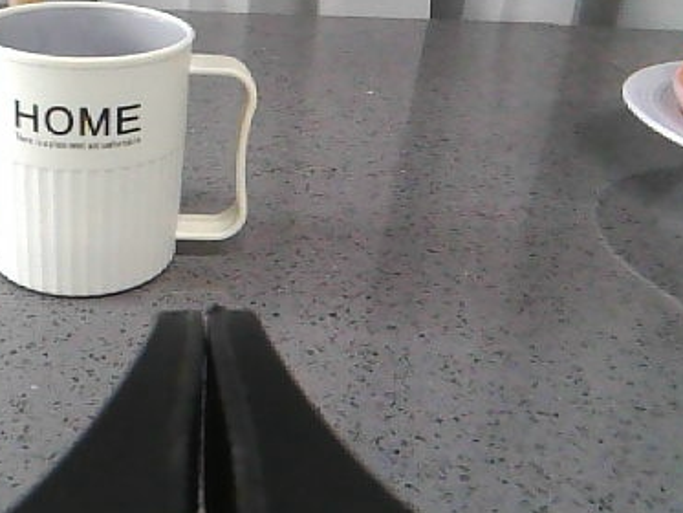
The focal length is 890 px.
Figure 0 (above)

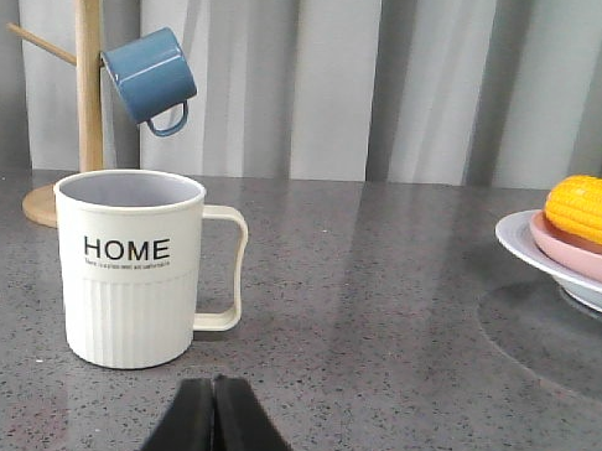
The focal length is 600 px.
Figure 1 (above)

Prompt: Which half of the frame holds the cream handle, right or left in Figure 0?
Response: left

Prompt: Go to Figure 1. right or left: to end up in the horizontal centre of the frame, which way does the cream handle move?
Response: right

